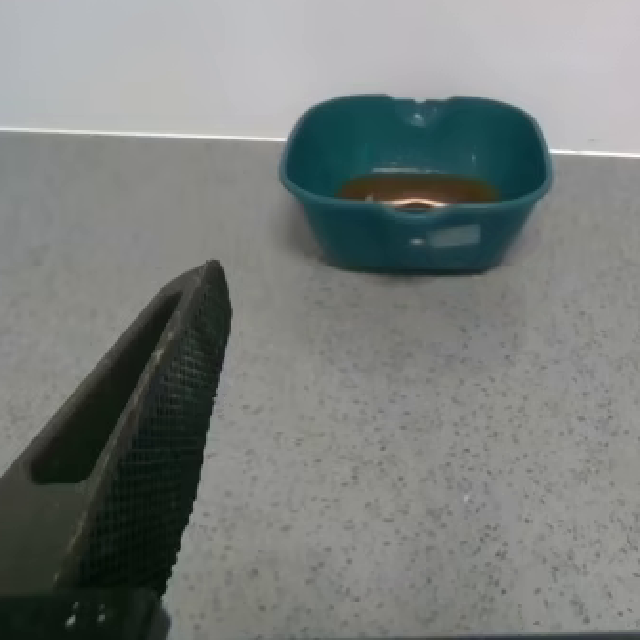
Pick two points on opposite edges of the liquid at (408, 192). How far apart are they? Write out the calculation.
Real span: about 14.9 cm
Edges: (339, 192), (495, 192)
Span in pixels = 495 - 339 = 156 px
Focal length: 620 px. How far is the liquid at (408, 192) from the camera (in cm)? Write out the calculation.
Distance = focal length * real span / span in pixels = 620 * 14.9 / 156 = 59.2 cm
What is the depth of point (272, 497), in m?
0.338
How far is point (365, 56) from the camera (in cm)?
64.1
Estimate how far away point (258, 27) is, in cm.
63.3
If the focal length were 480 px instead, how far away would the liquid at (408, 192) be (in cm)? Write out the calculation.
Distance = focal length * real span / span in pixels = 480 * 14.9 / 156 = 45.8 cm
